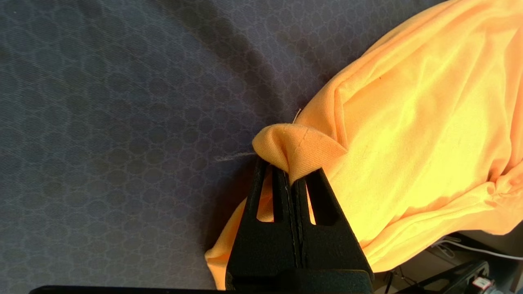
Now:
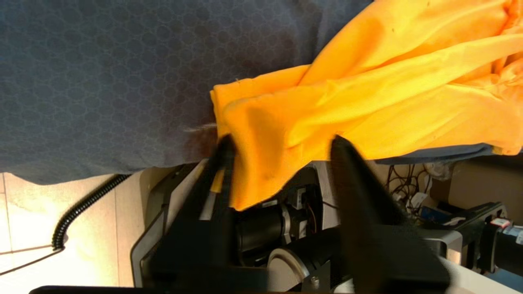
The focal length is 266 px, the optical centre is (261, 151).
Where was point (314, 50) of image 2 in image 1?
hidden
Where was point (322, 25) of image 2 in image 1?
hidden
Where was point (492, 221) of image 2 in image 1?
[474, 281]
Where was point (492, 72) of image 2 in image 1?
[488, 179]
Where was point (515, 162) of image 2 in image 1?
hidden
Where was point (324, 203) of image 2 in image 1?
hidden
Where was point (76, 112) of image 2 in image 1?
out of view
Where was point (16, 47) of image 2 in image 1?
out of view
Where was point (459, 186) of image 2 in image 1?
hidden
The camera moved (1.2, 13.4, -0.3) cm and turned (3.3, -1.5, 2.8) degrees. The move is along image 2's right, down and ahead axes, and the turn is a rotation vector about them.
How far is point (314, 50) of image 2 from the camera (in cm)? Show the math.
Same point in image 1: hidden, so can't triangulate
Estimated depth ~ 18.1 cm
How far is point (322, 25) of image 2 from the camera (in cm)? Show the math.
Same point in image 1: hidden, so can't triangulate
Estimated depth ~ 17.7 cm
